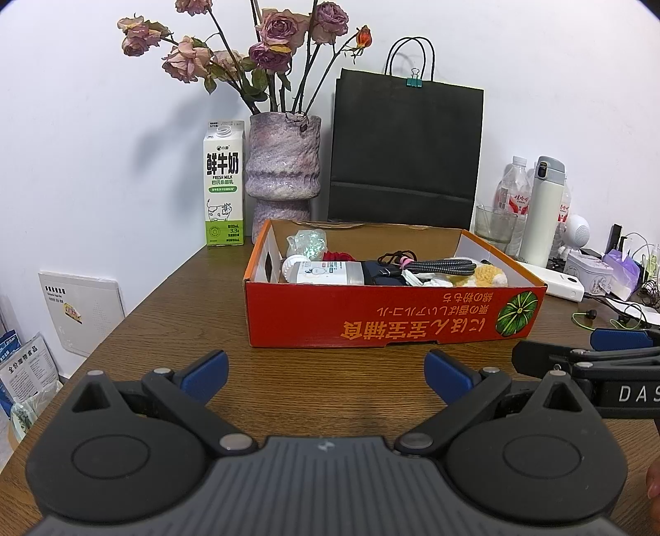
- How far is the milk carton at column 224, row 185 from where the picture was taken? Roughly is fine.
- around 20 inches
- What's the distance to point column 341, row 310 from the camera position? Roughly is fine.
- around 11 inches
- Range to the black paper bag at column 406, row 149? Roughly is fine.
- around 19 inches
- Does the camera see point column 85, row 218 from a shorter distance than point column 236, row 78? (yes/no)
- no
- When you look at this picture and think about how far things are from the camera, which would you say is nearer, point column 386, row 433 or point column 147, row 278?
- point column 386, row 433
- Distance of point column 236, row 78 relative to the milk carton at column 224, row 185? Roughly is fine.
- around 8 inches
